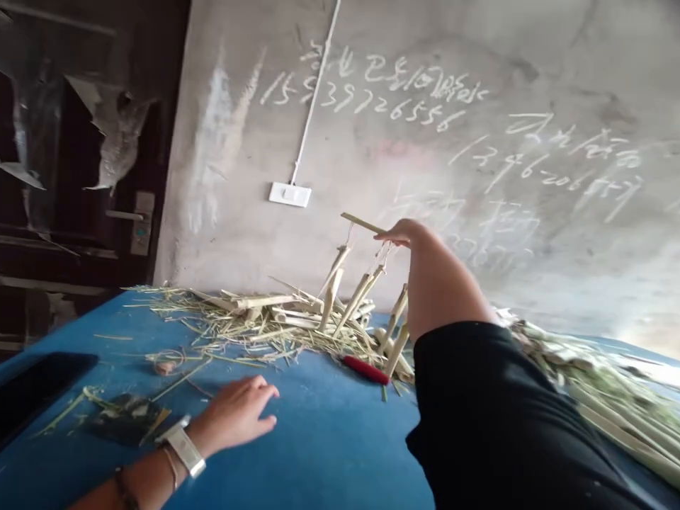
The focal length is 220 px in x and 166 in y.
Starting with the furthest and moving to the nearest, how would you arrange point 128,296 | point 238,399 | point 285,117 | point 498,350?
point 285,117 > point 128,296 > point 238,399 > point 498,350

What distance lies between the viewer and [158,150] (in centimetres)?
63.1

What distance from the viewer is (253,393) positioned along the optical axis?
27.5cm

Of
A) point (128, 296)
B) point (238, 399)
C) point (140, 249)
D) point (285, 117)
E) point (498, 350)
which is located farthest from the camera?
point (140, 249)

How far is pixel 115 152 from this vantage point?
0.515 meters

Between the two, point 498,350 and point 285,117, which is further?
point 285,117

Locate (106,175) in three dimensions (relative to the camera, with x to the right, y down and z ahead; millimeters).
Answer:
(-677, -314, 492)

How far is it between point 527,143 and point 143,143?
1.233 meters

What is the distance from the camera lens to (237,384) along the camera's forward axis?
11.12 inches

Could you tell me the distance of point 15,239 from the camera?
1.805ft

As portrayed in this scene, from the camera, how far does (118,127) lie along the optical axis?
52.0 centimetres

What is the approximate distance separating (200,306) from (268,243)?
1.075 feet

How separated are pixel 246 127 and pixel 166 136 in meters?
0.364

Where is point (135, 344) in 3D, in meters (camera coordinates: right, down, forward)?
(-0.388, 0.231, 0.338)

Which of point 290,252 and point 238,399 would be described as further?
point 290,252

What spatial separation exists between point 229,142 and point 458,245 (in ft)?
2.945

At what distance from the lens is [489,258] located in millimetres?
1008

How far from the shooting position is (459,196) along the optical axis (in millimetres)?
868

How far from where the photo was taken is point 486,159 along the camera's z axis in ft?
2.793

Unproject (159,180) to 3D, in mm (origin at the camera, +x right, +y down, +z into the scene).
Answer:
(-648, -364, 664)

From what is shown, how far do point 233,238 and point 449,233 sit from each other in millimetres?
753

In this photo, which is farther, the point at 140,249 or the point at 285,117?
the point at 140,249

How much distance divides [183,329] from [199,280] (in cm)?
28.8
